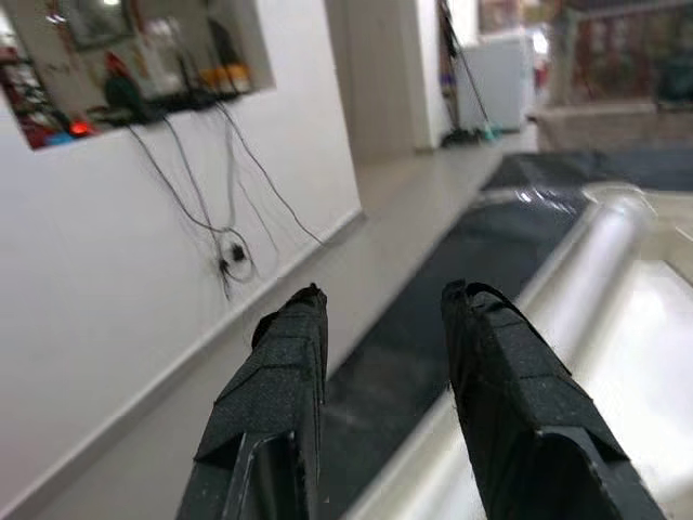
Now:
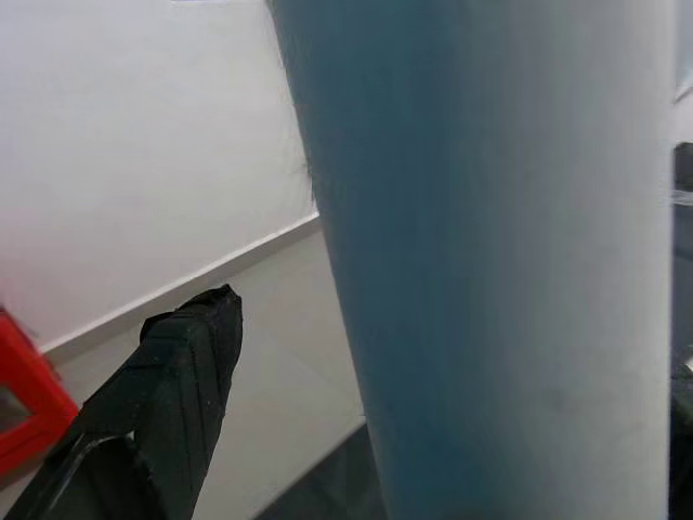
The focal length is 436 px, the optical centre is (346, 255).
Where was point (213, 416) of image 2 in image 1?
on the gripper
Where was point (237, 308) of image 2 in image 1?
on the gripper
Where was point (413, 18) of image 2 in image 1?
out of view
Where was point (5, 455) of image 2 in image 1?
out of view
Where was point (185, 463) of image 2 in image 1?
on the gripper
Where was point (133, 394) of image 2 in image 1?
on the gripper
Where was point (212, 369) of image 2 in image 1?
on the gripper
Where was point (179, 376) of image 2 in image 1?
on the gripper
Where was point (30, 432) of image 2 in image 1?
out of view
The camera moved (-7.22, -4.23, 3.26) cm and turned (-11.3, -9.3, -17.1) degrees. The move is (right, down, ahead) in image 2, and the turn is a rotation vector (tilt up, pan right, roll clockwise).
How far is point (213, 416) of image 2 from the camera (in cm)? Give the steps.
Same point in image 1: it moves with the camera, so can't triangulate
Estimated depth ≈ 8.4 cm
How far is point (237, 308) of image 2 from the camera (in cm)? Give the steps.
Same point in image 1: it moves with the camera, so can't triangulate
Estimated depth ≈ 10.2 cm
